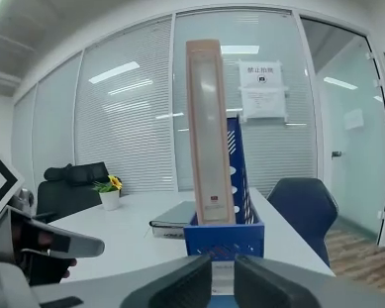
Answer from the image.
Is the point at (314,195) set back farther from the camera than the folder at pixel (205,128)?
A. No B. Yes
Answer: B
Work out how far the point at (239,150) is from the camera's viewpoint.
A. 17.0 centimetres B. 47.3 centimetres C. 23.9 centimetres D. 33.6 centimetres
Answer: D
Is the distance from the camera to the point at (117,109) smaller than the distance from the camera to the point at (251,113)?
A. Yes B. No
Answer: B
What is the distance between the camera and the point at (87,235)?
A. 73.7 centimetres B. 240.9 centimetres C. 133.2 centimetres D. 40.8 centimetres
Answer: D
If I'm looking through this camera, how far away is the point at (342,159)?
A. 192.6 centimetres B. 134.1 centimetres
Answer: B
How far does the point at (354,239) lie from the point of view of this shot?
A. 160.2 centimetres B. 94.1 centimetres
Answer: B
